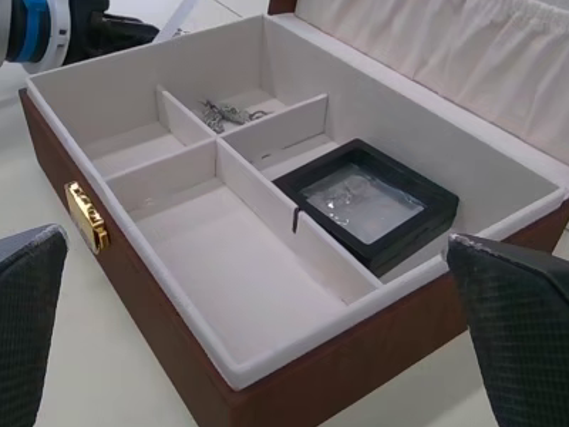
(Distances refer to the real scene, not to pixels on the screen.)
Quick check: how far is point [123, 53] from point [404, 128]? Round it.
That's roughly 16cm.
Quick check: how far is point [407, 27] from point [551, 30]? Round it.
That's roughly 8cm.
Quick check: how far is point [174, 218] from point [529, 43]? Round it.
That's roughly 19cm.
